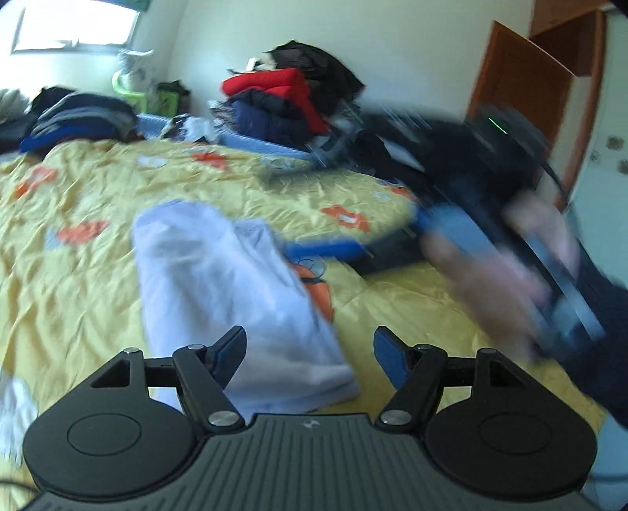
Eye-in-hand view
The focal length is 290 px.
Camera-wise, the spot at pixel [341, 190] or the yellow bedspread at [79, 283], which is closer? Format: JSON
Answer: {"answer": "yellow bedspread at [79, 283]"}
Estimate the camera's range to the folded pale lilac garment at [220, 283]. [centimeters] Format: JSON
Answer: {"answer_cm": 24}
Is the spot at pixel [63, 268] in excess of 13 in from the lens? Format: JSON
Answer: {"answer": false}
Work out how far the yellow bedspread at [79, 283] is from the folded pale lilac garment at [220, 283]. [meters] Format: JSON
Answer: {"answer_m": 0.14}
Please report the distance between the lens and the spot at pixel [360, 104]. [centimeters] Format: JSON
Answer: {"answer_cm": 202}
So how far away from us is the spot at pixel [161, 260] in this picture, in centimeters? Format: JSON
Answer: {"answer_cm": 23}
